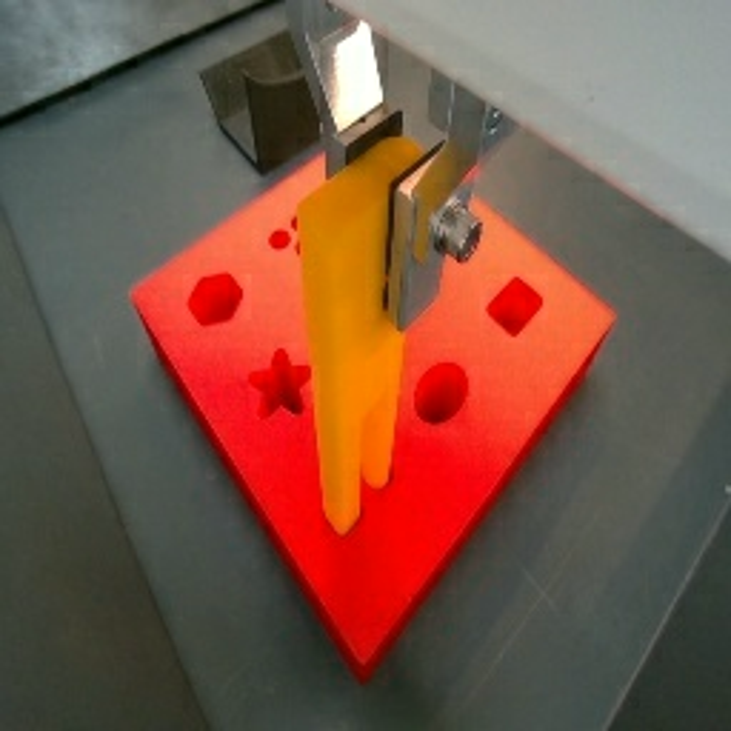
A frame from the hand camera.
closer: the point at (475, 209) or the point at (104, 221): the point at (475, 209)
depth of the point at (107, 469): 293 millimeters
point-to-point distance the point at (107, 469)–the point at (635, 378): 374 millimeters
the point at (292, 161) depth from viewpoint: 441 millimeters
